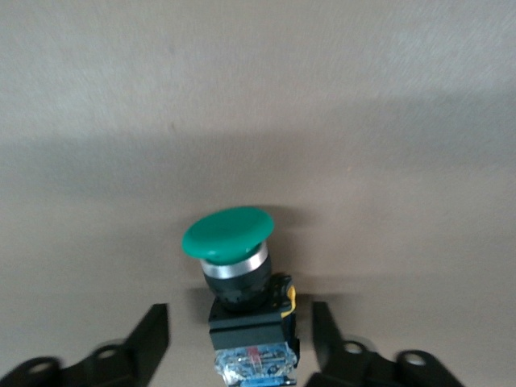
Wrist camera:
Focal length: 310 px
### Looking through the gripper camera, what's the vertical distance between the gripper's aim line and the green-capped button, in cm? Reply in plain English.
Roughly 5.0 cm up.

### If I wanted my jaws lined up with the green-capped button, how far would I slide sideways, in cm? Reply in plain English.
Roughly 0.3 cm left for the green-capped button.

